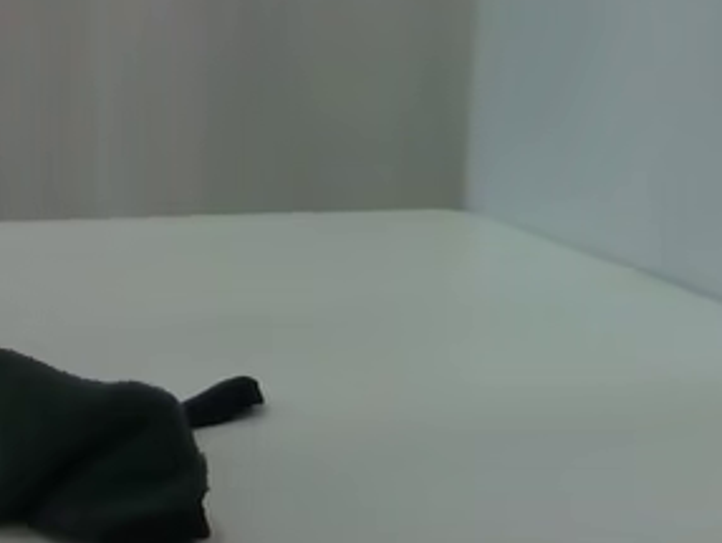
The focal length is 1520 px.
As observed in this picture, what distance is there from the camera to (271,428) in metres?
0.49

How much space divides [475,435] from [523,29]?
0.36 m

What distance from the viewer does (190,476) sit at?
1.278 feet

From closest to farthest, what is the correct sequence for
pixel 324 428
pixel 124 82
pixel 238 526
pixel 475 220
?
pixel 238 526, pixel 324 428, pixel 475 220, pixel 124 82

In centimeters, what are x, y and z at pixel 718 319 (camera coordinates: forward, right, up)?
(65.8, 15.6, -2.1)

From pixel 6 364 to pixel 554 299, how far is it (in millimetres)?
320

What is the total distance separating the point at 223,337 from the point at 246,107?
0.69m

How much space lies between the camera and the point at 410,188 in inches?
42.54

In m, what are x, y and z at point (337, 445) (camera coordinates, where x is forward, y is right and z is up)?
(0.482, -0.008, -0.055)

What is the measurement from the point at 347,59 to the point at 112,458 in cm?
77.3

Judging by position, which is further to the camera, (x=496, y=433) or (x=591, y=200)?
(x=591, y=200)

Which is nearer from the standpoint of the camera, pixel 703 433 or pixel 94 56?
pixel 703 433

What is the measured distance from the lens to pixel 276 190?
1.24 metres

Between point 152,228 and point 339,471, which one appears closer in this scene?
point 339,471

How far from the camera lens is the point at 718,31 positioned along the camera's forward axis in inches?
26.84

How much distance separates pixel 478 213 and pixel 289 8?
40.2cm

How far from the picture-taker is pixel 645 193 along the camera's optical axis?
0.73m

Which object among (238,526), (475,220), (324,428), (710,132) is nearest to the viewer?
(238,526)

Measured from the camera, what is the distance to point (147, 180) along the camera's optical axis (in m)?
1.43

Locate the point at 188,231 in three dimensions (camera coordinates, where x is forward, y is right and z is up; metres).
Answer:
(0.762, -0.085, 0.020)

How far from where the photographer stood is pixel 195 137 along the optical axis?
1.34 m

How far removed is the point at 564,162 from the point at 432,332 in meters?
0.20

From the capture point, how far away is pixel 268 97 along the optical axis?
1.23 m
